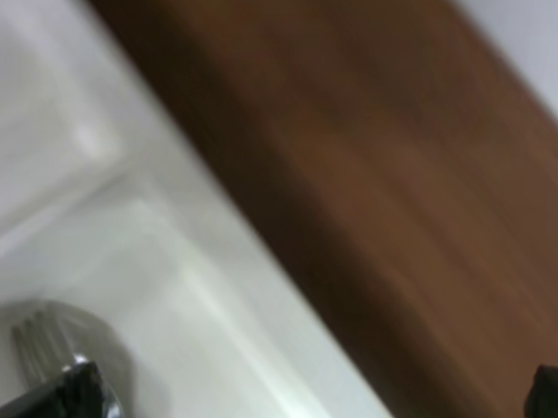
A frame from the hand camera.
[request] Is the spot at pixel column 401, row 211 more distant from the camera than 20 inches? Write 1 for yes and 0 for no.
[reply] 0
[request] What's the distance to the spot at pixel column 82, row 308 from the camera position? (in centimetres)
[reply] 21.2 centimetres
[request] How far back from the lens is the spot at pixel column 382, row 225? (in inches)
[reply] 9.5 inches
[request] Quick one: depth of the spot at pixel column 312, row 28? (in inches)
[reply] 10.4 inches
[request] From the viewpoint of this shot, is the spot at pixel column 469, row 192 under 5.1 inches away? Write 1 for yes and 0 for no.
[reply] 0
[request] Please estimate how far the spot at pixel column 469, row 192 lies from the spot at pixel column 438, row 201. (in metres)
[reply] 0.020 metres
